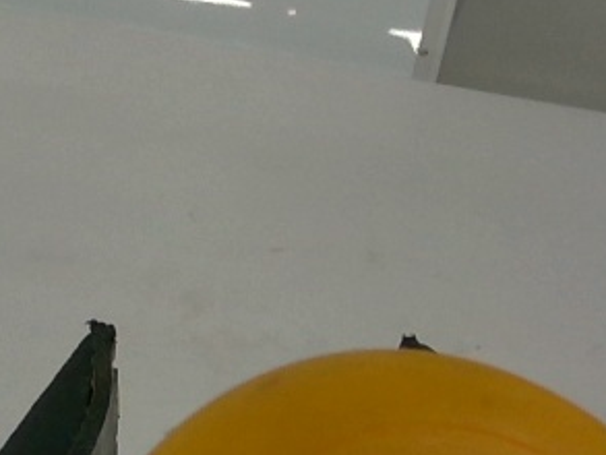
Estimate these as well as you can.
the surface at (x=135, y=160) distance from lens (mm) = 455
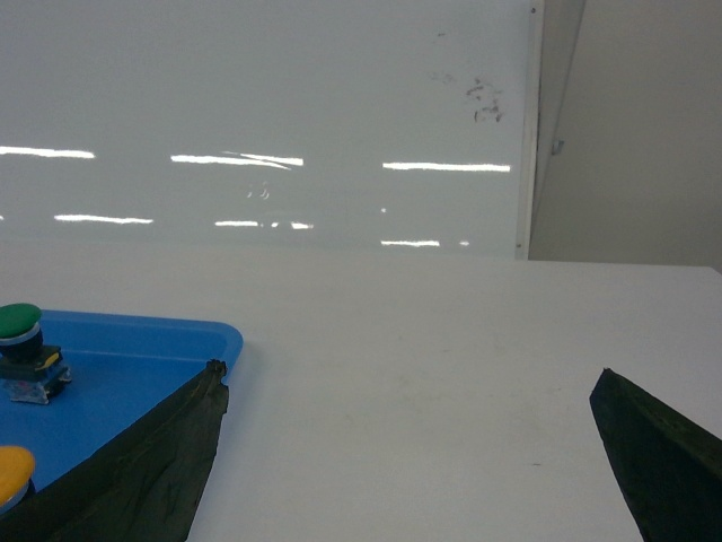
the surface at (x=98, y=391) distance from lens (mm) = 376
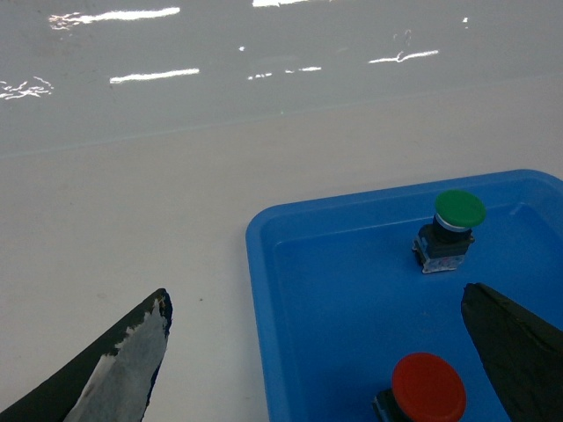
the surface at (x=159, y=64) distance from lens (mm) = 470
